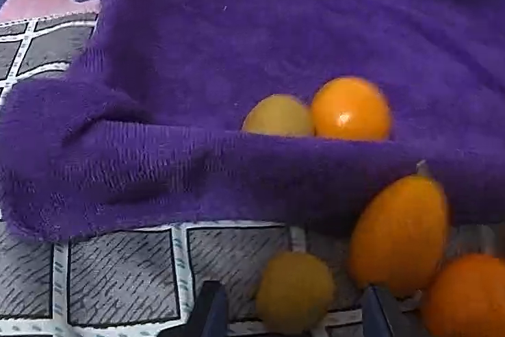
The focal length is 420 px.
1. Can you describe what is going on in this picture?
Several pieces of fruit or fruit-like items lie on and around a folded purple towel, which rests on a patterned gray and white cloth. Some sit behind a fold of the towel and others are in front of it. Two dark gripper fingertips reach in from the bottom, on either side of a dull yellow round item.
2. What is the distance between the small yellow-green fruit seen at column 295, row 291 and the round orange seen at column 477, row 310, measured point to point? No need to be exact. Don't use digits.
fifty-six millimetres
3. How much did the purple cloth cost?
The photo doesn't show what the cloth cost, so I can't tell.
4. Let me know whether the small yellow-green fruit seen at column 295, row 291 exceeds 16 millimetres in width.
yes
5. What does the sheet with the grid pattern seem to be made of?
Some kind of woven fabric.
